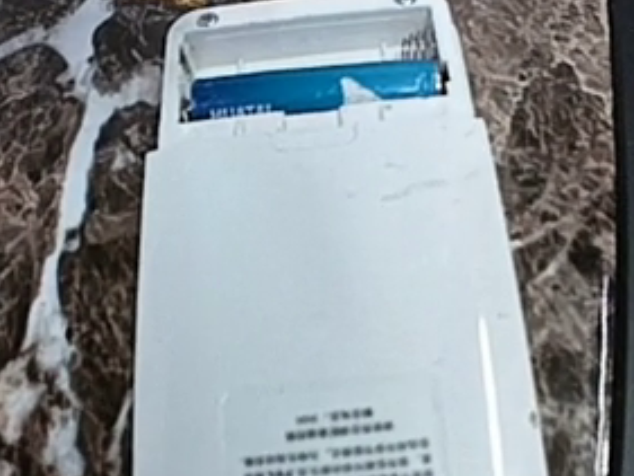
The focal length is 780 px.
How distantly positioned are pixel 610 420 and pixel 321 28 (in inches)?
3.26

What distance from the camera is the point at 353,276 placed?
107 millimetres

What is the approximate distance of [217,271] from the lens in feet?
0.36

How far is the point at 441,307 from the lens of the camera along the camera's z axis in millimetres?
103

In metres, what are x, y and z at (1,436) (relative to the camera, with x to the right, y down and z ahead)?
(-0.053, 0.032, 0.119)

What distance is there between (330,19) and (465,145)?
0.124ft

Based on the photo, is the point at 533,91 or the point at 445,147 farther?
the point at 533,91

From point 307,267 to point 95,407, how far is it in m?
0.04

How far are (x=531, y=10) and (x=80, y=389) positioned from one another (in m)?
0.11

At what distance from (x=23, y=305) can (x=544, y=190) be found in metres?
0.09

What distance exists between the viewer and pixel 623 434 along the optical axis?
0.357 ft

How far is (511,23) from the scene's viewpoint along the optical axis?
151mm

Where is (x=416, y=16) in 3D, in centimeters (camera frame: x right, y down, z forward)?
(1.8, -4.0, 13.6)

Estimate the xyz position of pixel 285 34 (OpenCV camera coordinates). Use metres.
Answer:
(-0.006, -0.036, 0.136)

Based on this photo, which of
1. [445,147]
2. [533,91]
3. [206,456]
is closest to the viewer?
[206,456]

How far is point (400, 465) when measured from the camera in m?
0.09

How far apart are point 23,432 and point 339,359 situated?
0.186 ft

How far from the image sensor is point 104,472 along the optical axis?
0.11m

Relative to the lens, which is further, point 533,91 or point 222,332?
point 533,91

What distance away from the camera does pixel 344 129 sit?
0.397 ft

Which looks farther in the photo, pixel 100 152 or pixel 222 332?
pixel 100 152

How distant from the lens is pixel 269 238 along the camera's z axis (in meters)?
0.11

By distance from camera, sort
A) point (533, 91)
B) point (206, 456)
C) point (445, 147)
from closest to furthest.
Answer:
point (206, 456) → point (445, 147) → point (533, 91)
